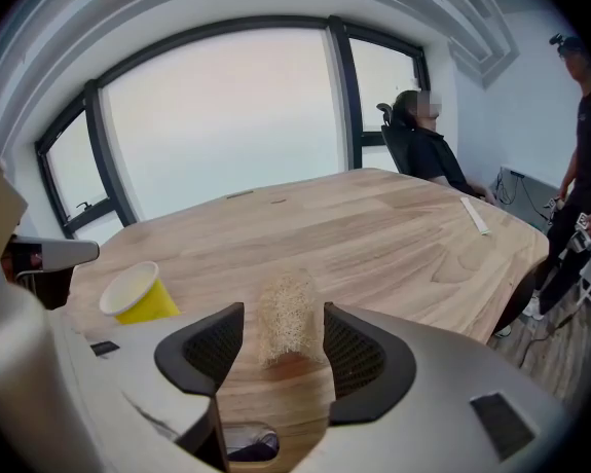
> Order pixel 341,362 and pixel 253,149 by distance to the camera: which is closest?
Pixel 341,362.
> Need depth of pixel 355,291 from the camera. Use inches.
6.6 in.
> Depth check: is pixel 258,113 in front of pixel 187,259 from the camera's point of view? Yes or no?
No.
> Which one's further back, pixel 371,198 or pixel 353,257?
Pixel 371,198.
> dist pixel 253,149 to pixel 258,113 in inches?
8.6 in.
